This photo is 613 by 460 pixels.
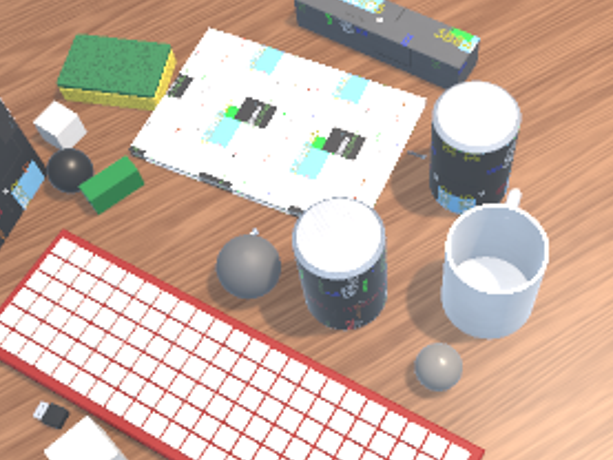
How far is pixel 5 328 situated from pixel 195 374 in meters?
0.18

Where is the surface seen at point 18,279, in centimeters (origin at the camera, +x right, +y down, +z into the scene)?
(-26.4, 4.7, 81.4)

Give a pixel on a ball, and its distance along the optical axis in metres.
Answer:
[439, 366], 0.692 metres

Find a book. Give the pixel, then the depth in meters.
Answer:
[277, 127], 0.859 meters

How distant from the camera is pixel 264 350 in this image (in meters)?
0.74

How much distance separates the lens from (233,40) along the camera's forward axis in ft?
3.01

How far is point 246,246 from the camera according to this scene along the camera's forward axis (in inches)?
29.27

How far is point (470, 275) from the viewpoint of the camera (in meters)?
0.77

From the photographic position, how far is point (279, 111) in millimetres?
868

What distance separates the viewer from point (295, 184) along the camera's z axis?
2.705 ft

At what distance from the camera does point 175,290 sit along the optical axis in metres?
0.78

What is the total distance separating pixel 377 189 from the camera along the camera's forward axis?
0.81m

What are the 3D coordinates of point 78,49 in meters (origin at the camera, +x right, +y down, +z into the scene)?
(-0.231, -0.183, 0.907)
